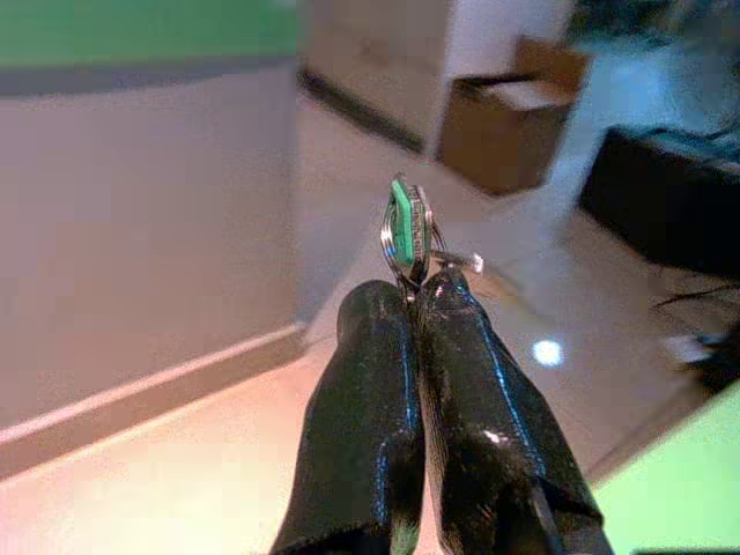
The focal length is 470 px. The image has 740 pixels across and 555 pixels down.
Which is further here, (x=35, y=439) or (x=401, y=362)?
(x=35, y=439)

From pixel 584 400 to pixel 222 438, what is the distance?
702 mm

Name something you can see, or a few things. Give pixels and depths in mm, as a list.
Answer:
- green tag (402,230): 102 mm

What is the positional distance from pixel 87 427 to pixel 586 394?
3.078 feet

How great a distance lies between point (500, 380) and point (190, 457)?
0.864 metres

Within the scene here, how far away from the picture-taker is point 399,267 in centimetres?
10.1

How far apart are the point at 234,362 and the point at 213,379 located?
0.050 metres

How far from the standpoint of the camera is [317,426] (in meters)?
0.063

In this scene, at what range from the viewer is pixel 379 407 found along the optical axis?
61 millimetres

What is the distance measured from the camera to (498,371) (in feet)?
0.217

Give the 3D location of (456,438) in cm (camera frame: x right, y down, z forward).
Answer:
(1.1, 2.2, 6.1)

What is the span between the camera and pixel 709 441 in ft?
0.869

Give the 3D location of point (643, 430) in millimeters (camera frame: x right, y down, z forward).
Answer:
(521, 300, 887)

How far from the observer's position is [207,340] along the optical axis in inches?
33.49

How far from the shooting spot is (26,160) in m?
0.535

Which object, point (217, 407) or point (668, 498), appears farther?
point (217, 407)

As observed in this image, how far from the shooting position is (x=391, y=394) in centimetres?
6.3

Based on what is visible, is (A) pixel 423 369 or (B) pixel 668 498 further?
(B) pixel 668 498
